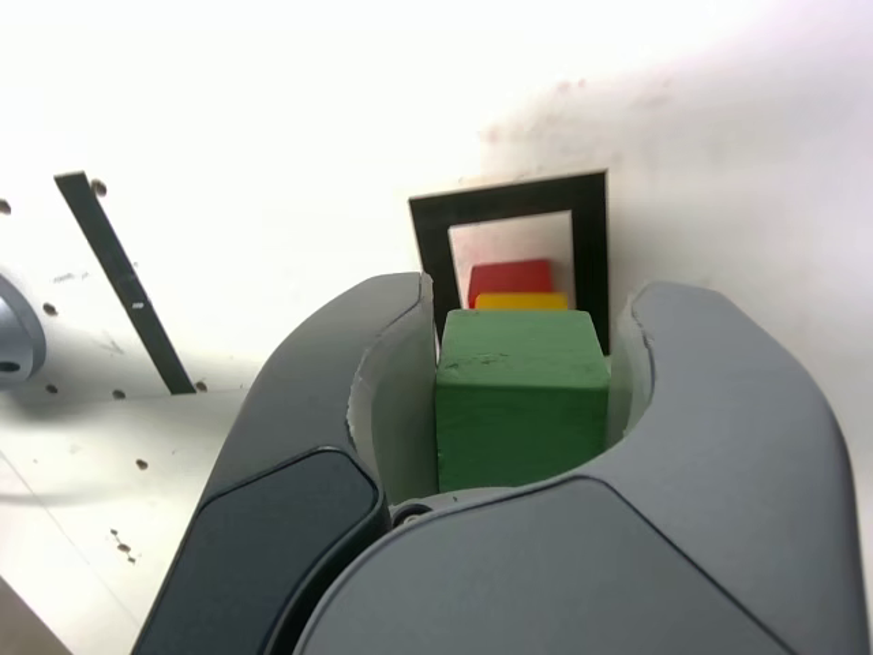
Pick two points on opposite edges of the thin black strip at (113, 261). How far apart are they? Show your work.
True size ≈ 14.8 cm
Endpoints: (68, 175), (183, 393)
Size in pixels = √((183 - 68)² + (393 - 175)²) = 246 px
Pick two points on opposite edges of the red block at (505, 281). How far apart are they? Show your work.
True size ≈ 4.2 cm
Endpoints: (469, 287), (550, 274)
Size in pixels = √((550 - 469)² + (287 - 274)²) = 82 px
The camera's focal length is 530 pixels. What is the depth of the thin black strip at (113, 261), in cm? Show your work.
Distance from the camera = focal length × true size / size in pixels = 530 × 14.8 / 246 = 31.9 cm
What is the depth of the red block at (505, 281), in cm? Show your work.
Distance from the camera = focal length × true size / size in pixels = 530 × 4.2 / 82 = 27.1 cm
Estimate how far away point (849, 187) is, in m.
0.244
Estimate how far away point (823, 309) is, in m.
0.275
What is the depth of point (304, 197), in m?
0.277
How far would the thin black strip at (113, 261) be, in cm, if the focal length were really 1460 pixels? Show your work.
Distance from the camera = focal length × true size / size in pixels = 1460 × 14.8 / 246 = 87.8 cm
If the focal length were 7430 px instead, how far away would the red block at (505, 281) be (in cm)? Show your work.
Distance from the camera = focal length × true size / size in pixels = 7430 × 4.2 / 82 = 380.6 cm
